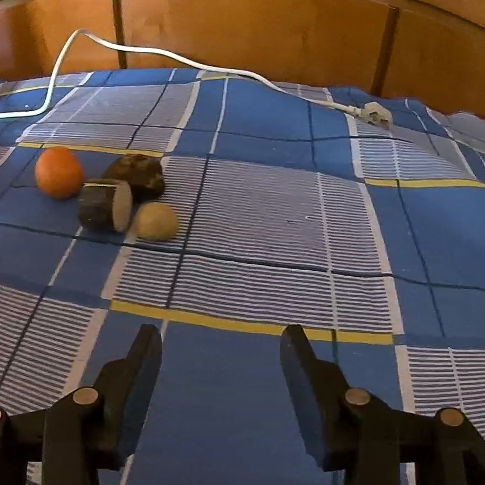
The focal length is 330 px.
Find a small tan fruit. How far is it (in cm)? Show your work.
Position in the image: (156, 221)
Opposite edges: (133, 221), (177, 221)
Span in pixels = 177 - 133 = 44 px
True span ≈ 2.9 cm
Depth = focal length × true span / span in pixels = 330 × 2.9 / 44 = 21.8 cm
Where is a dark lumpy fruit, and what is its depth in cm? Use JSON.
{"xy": [136, 173], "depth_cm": 23.4}
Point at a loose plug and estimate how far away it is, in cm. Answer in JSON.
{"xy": [374, 113], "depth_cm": 32.9}
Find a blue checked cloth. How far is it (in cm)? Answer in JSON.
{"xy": [336, 245], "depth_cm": 22.2}
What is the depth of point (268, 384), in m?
0.153
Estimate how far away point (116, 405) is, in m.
0.072
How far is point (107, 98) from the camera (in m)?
0.372
